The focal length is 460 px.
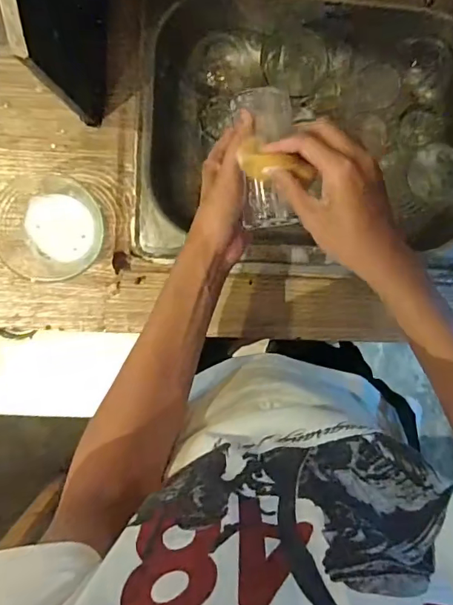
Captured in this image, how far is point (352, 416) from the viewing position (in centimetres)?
48.5

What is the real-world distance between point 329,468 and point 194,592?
0.152 metres

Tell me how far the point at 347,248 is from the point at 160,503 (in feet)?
0.814

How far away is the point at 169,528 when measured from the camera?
1.044ft

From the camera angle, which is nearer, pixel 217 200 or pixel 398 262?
pixel 398 262

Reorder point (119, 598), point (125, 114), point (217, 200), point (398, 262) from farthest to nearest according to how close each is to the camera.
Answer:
point (125, 114)
point (217, 200)
point (398, 262)
point (119, 598)

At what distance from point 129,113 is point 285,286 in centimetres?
28.6

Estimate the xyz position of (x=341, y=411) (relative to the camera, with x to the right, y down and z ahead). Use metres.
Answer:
(0.124, 0.115, 0.488)

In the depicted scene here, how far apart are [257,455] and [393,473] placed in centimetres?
11.2

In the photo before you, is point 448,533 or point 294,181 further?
point 294,181

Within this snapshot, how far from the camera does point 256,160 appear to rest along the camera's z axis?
16.70 inches

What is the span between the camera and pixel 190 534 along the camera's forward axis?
310 millimetres

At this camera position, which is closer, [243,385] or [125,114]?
[243,385]

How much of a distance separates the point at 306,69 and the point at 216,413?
0.509 meters

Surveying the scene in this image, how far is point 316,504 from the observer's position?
1.096 ft

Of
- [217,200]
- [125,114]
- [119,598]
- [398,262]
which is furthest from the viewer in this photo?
[125,114]

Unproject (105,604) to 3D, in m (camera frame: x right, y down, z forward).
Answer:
(-0.064, 0.163, 0.270)

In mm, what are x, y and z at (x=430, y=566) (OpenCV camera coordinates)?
(128, 163, 281)

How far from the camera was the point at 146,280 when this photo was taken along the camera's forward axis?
0.594 metres

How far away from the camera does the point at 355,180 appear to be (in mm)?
368

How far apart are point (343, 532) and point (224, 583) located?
3.34 inches

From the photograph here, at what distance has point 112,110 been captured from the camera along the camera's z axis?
0.577 metres

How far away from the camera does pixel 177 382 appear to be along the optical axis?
450 millimetres
